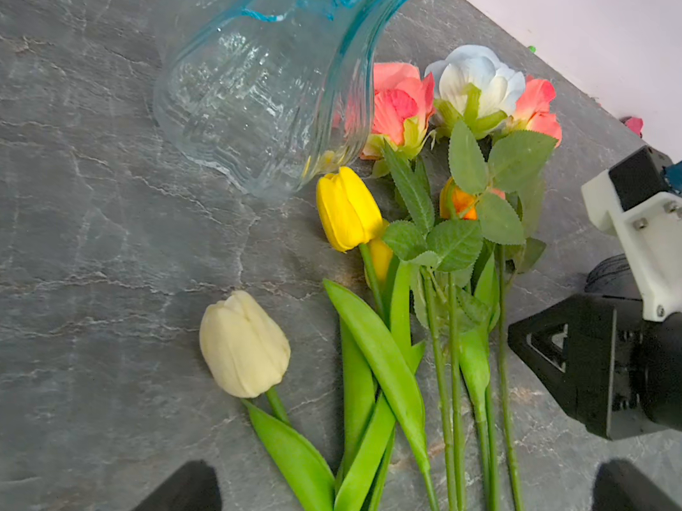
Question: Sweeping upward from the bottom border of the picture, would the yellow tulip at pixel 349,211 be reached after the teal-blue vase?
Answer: no

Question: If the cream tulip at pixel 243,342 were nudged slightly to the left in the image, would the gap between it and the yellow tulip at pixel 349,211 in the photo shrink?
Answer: no

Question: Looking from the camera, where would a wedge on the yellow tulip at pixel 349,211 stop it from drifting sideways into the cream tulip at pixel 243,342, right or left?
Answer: left

